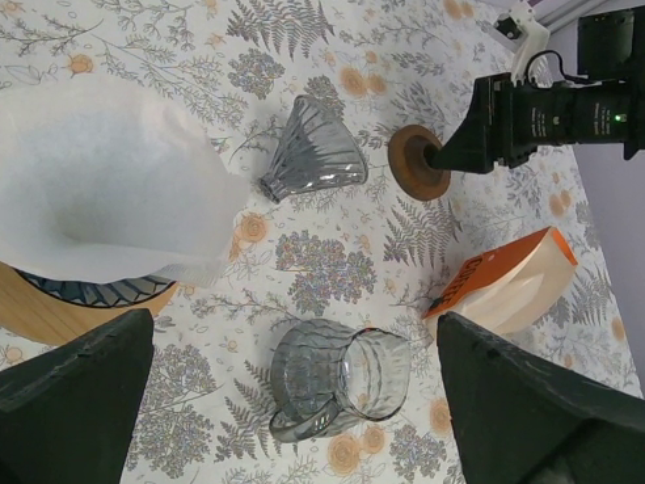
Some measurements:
Relative to the camera, the white paper coffee filter sits at a depth of 0.249 m.
The side-to-side move that centers the gripper on the dark ribbed dripper is 0.018 m right.
Measured against the claw, the white paper coffee filter lies left.
The forward offset of the dark ribbed dripper from the gripper's fingertips along the approach axis is 0.321 m.
